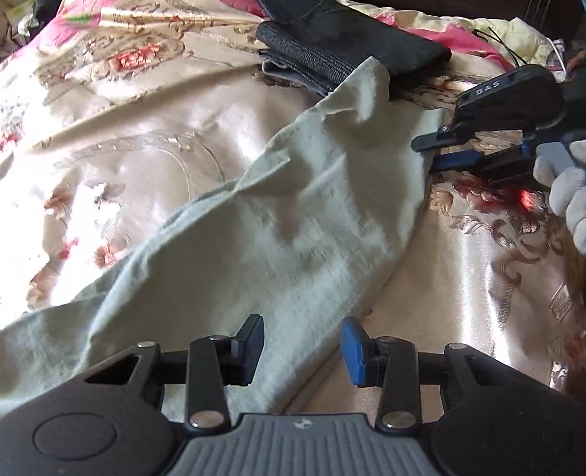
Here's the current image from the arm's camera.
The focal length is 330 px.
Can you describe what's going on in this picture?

Black robotic grippers are positioned around a grey-green piece of fabric spread on a shiny floral bedspread, with a dark folded cloth nearby.

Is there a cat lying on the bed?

No, there is no cat in view.

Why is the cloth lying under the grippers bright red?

It isn't red; it's grey-green.

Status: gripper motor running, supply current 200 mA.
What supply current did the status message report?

200 mA

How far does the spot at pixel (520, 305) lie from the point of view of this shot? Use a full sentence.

The scene depth at the spot at pixel (520, 305) is 7.0 in.

